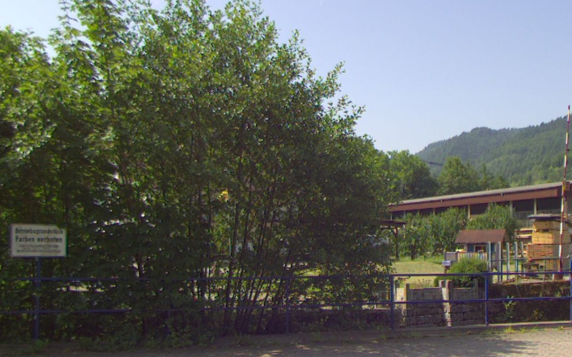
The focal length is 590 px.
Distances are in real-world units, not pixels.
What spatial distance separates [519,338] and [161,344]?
6063mm

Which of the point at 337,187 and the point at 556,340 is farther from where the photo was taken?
the point at 337,187

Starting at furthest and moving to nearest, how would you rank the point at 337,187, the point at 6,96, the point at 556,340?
the point at 337,187 → the point at 6,96 → the point at 556,340

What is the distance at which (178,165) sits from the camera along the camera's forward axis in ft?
31.8

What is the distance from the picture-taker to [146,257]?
10150 millimetres

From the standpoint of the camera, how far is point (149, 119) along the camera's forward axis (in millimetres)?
8892

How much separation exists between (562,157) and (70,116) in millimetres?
22505

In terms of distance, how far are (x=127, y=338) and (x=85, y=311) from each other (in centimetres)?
90

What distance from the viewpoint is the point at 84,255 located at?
10580 mm

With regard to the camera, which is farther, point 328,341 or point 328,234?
point 328,234

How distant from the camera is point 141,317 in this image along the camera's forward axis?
34.5ft

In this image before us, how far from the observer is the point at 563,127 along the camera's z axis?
2645cm

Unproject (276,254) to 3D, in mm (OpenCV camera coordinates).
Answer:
(-180, 1627, 13062)

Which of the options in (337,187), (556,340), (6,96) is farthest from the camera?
(337,187)

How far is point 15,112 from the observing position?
30.5 feet

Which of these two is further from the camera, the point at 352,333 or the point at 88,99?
the point at 88,99

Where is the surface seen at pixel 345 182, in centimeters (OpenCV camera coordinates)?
(105, 7, 1029)

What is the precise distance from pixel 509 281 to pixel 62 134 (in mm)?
19603

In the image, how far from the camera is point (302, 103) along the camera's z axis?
390 inches

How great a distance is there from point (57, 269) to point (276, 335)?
4492 mm

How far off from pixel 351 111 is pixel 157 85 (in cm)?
336

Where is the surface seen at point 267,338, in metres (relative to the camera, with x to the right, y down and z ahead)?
(-0.30, 2.61, 9.95)

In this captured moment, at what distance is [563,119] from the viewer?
86.8 feet
